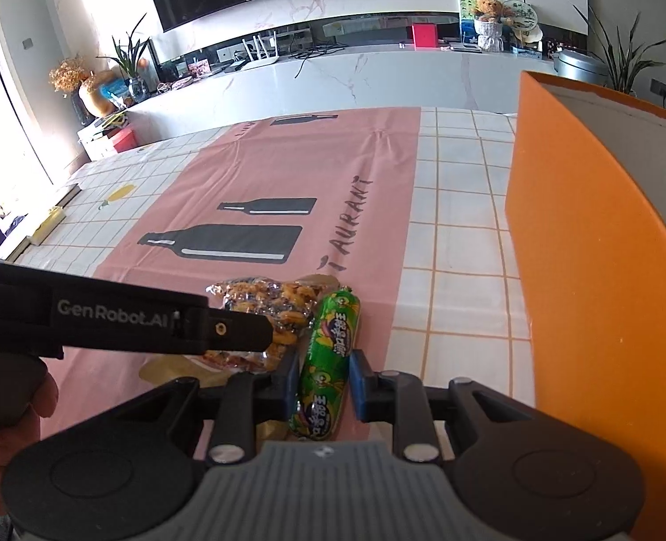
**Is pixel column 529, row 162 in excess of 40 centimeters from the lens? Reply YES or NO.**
NO

